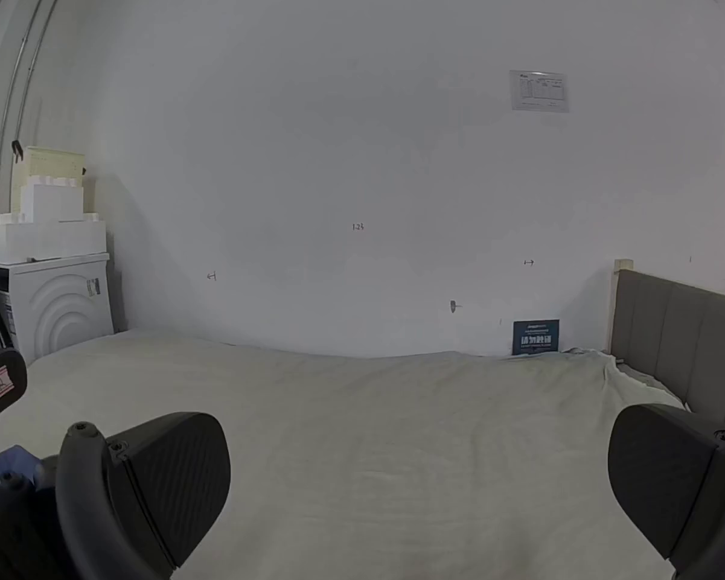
Is the spot at pixel (491,360) at less than 60 cm from the camera?
a. Yes
b. No
Answer: b
Work out which of the spot at pixel (197,343) and the spot at pixel (693,343) is closer to the camera.
a. the spot at pixel (693,343)
b. the spot at pixel (197,343)
Answer: a
Between the spot at pixel (247,223) and the spot at pixel (521,75), what's closest to the camera?
a. the spot at pixel (247,223)
b. the spot at pixel (521,75)
Answer: b
Tell me the distance from the viewpoint to the spot at pixel (691,207).
a. 295 cm
b. 90 cm
c. 198 cm
d. 134 cm
Answer: b
Distance of the spot at pixel (338,206) from the lens?
a. 121 cm
b. 62 cm
Answer: a
